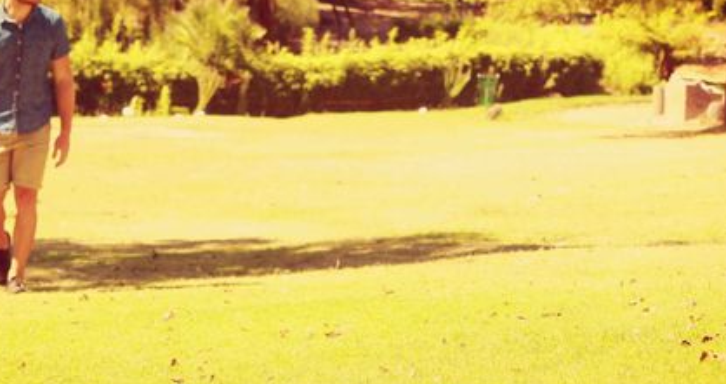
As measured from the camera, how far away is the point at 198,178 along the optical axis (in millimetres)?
24946

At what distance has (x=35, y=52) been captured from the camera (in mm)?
10656

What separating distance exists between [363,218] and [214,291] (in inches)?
313

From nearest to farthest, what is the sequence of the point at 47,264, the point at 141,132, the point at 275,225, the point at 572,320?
the point at 572,320
the point at 47,264
the point at 275,225
the point at 141,132

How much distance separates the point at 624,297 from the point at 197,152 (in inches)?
836

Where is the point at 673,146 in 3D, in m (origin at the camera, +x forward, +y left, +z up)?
(28.56, -5.91, 0.86)

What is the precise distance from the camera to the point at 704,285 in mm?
9926

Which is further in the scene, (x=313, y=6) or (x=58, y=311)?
(x=313, y=6)

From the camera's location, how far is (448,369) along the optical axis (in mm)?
7586

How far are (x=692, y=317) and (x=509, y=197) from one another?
12528mm

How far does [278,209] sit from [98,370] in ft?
40.0

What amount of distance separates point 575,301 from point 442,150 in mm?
21754

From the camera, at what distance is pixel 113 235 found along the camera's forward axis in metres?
17.2

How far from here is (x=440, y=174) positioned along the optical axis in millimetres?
25255

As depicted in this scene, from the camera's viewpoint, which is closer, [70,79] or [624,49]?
[70,79]

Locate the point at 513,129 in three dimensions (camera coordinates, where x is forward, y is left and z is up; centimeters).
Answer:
(3686, -371, 155)

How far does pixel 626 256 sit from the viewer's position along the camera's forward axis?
1281 cm

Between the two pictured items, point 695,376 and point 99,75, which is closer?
point 695,376

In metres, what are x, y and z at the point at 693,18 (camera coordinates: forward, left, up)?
(54.22, -11.97, 6.29)

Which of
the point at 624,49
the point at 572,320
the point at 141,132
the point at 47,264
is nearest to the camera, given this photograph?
the point at 572,320

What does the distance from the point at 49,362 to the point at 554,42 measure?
45811 mm

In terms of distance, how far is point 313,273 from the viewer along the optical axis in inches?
510

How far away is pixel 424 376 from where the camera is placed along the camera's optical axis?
294 inches
